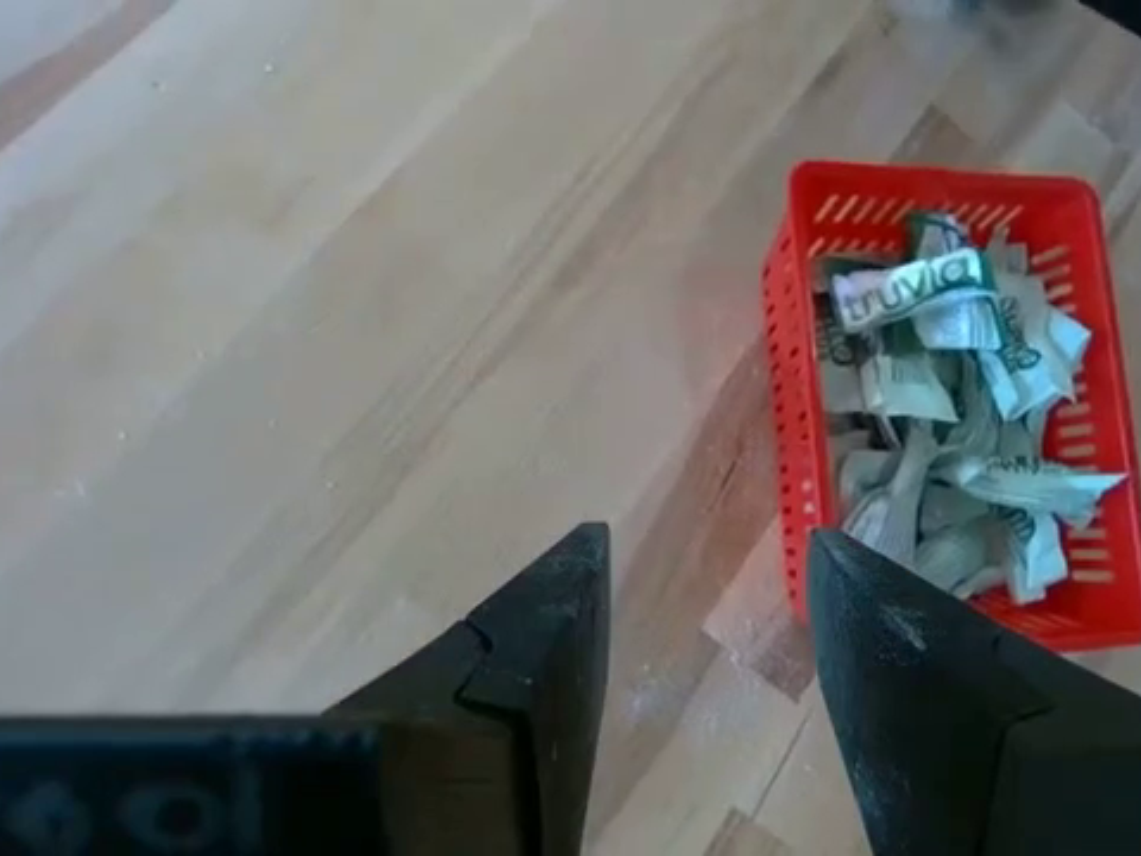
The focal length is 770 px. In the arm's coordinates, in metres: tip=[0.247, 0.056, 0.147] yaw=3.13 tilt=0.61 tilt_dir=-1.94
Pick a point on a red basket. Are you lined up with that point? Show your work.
Red basket: at (852, 200)
Where the gripper would land if it went straight down: (574, 591)
Gap right in the image ≈ 0.082 m
Gap up in the image ≈ 0.123 m
Image right, in the arm's axes = (cos(yaw), sin(yaw)) = (cos(3.13), sin(3.13)) = (-1.000, 0.012)
Image up, in the arm's axes = (-sin(yaw), cos(yaw)) = (-0.012, -1.000)
Move = gap right * image right + gap up * image up = 0.082 * (-1.000, 0.012) + 0.123 * (-0.012, -1.000) = (-0.083, -0.122) m
Goal = tip + move = (0.247, 0.056) + (-0.083, -0.122) = (0.164, -0.066) m
Distance to move = sqrt((-0.083)^2 + (-0.122)^2) = 0.148 m
Lined up (within 0.02 m)? 0.148 >= 0.02, so no
